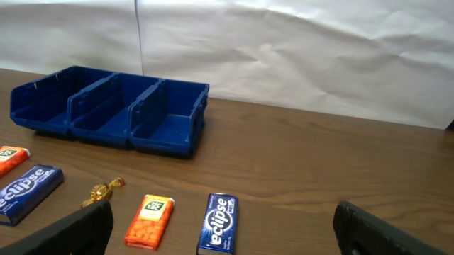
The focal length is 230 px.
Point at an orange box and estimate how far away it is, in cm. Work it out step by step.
Pixel: (147, 227)
Opposite edges: (135, 216), (164, 228)
Apparent size = √((164 - 135)² + (228 - 216)²) = 31 px
True size ≈ 3.7 cm
Depth = focal length × true size / apparent size = 230 × 3.7 / 31 = 27.5 cm
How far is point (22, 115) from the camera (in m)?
0.383
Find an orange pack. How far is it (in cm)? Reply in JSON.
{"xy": [15, 155], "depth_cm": 33.4}
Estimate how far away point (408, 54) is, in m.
0.514
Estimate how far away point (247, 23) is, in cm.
52.1
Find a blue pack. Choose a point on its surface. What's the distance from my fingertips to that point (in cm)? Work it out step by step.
Where the fingertips would meet: pixel (226, 200), depth ≈ 9.9 cm
Blue pack: pixel (216, 240), depth ≈ 24.0 cm
Ahead = object depth - fingertip depth = 24.0 - 9.9 = 14.1 cm
Right of the fingertips ≈ -1.0 cm
Down from the fingertips ≈ 8.5 cm
Straight-line distance = √(ahead² + right² + down²) = √(14.1² + (-1.0)² + 8.5²) = 16.5 cm
